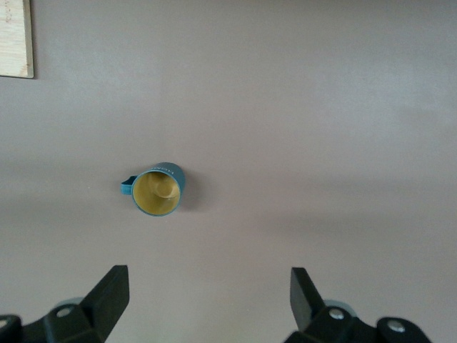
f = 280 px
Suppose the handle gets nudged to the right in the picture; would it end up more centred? Yes
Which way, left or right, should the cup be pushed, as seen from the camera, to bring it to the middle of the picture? Right
